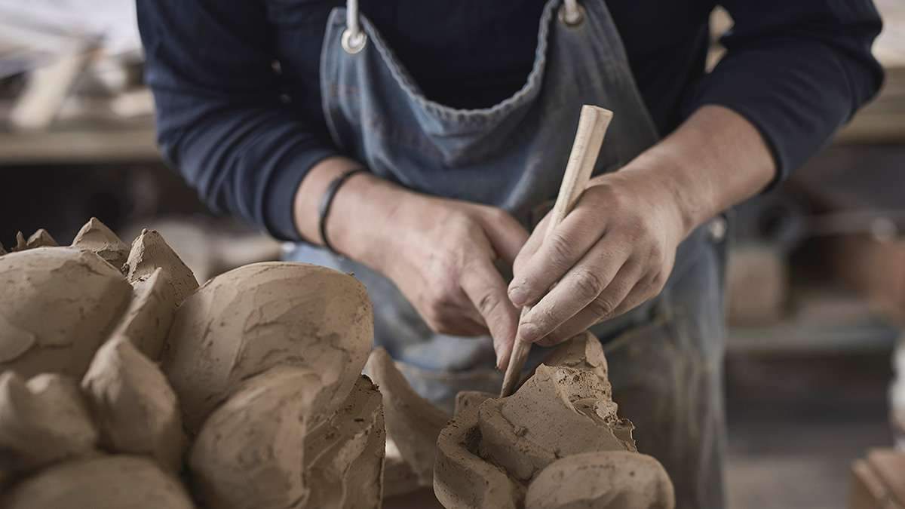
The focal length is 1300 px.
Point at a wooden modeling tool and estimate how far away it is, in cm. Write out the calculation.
Pixel: (565, 205)
Edges: (502, 395), (597, 107)
Size in pixels = sqrt((597 - 502)**2 + (395 - 107)**2) = 303 px
Real size ~ 21.4 cm
Depth = focal length * real size / size in pixels = 1300 * 21.4 / 303 = 91.8 cm
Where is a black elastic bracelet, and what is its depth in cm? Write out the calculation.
Pixel: (329, 203)
Edges: (320, 241), (350, 170)
Size in pixels = sqrt((350 - 320)**2 + (241 - 170)**2) = 77 px
Real size ~ 6.8 cm
Depth = focal length * real size / size in pixels = 1300 * 6.8 / 77 = 114.8 cm
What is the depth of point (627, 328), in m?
1.220
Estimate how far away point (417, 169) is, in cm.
118.9
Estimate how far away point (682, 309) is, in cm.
125.9
